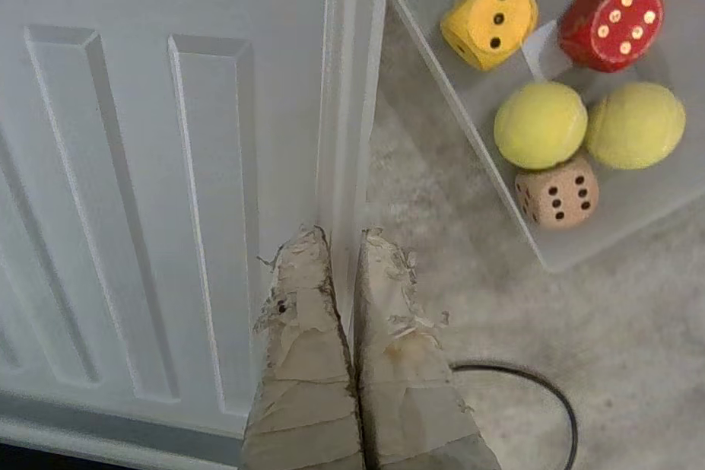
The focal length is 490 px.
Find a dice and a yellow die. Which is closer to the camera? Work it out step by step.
Dice: at (558, 192), depth ≈ 38.7 cm
Yellow die: at (487, 25), depth ≈ 33.6 cm
Comparison: 33.6 < 38.7
Closer to the camera: yellow die
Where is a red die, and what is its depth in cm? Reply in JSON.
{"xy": [609, 27], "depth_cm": 34.2}
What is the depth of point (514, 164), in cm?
41.7
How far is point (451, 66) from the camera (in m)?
0.39
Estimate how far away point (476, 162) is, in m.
0.42
